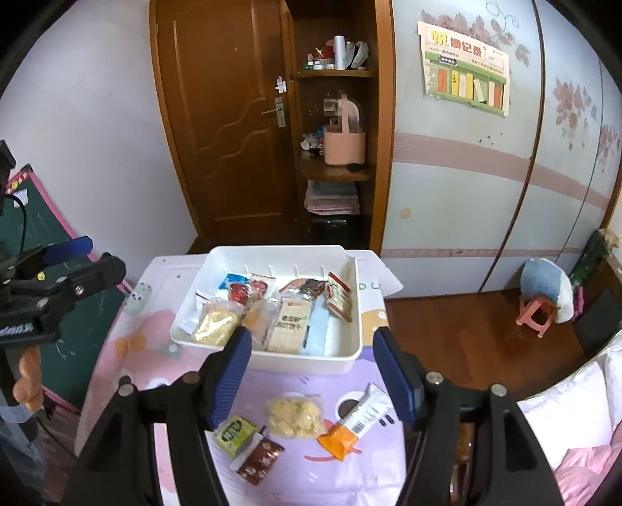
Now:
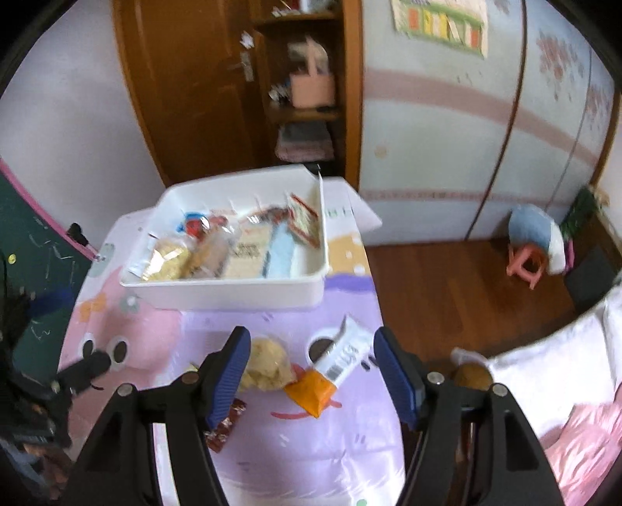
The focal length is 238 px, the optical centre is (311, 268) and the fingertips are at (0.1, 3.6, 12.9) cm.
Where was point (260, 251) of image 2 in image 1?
[301, 324]
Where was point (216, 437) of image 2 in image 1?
[256, 473]
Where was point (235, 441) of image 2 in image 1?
[272, 477]
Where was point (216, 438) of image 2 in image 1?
[256, 474]
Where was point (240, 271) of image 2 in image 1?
[284, 341]
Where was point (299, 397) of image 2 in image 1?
[328, 445]
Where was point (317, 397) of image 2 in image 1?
[343, 445]
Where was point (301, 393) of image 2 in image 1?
[330, 441]
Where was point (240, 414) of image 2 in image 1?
[278, 456]
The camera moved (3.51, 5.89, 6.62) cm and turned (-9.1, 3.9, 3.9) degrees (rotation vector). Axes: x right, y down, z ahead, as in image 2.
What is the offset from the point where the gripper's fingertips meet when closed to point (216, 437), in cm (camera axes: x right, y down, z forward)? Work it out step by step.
In image 1: (256, 473)
Lens distortion: too large to triangulate
Depth: about 21.8 cm
Right of the camera: about -11.6 cm
Down from the camera: about 20.6 cm
From the fingertips = (right, down, depth) - fingertips = (-11.6, 20.6, 21.8) - (0.1, 3.6, 12.9) = (-11.7, 17.0, 8.9) cm
Between the fingers? no
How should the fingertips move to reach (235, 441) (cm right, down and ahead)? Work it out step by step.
In image 1: (272, 477)
Lens distortion: too large to triangulate
Depth: about 22.1 cm
Right of the camera: about -9.2 cm
Down from the camera: about 21.0 cm
From the fingertips = (right, down, depth) - fingertips = (-9.2, 21.0, 22.1) - (0.1, 3.6, 12.9) = (-9.3, 17.4, 9.2) cm
Between the fingers? no
